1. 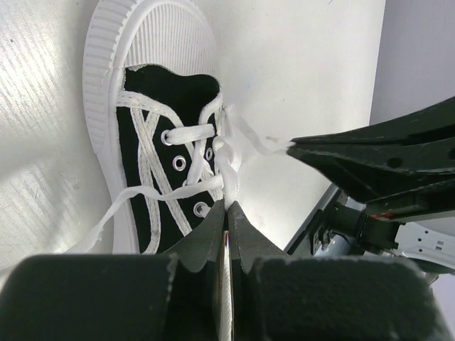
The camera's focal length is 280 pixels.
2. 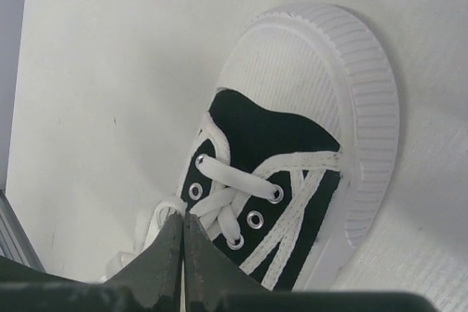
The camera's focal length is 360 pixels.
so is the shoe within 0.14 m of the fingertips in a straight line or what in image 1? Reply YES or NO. YES
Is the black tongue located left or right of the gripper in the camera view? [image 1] left
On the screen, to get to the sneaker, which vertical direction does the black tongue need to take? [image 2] down
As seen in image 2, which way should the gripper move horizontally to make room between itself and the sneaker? left
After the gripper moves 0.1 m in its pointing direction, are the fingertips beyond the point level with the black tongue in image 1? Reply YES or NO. YES
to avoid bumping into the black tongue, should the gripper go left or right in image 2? left
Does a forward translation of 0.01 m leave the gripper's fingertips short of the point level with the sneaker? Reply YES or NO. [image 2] YES
